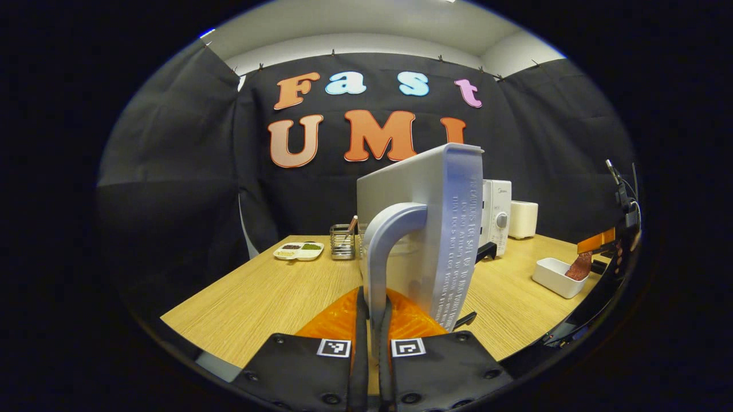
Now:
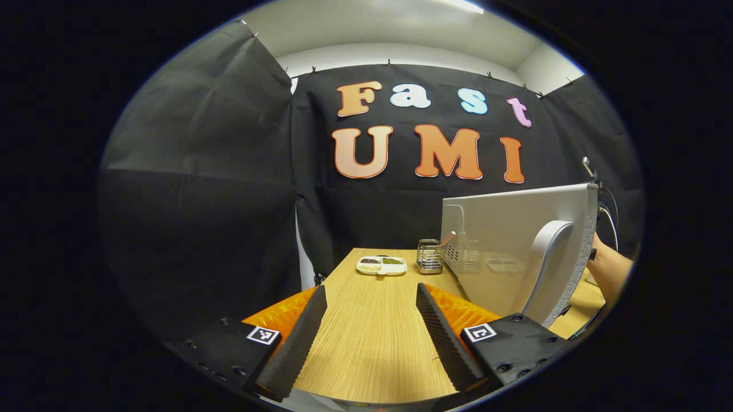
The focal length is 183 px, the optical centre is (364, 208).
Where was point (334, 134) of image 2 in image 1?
[270, 127]
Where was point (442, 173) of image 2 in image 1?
[373, 156]
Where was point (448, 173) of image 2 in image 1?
[378, 156]
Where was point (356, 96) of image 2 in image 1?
[293, 88]
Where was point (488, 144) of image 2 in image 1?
[425, 125]
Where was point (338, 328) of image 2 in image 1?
[229, 301]
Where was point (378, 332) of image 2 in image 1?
[255, 308]
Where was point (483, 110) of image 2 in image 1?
[424, 91]
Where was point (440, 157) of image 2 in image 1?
[370, 140]
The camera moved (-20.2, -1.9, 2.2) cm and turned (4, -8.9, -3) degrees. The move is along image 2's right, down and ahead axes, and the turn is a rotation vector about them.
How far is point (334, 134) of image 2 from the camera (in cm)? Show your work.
Match in image 1: (270, 127)
Lens distortion: too large to triangulate
Estimated depth ≈ 92.0 cm
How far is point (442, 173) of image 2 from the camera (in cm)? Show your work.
Match in image 1: (373, 156)
Lens distortion: too large to triangulate
Estimated depth ≈ 84.9 cm
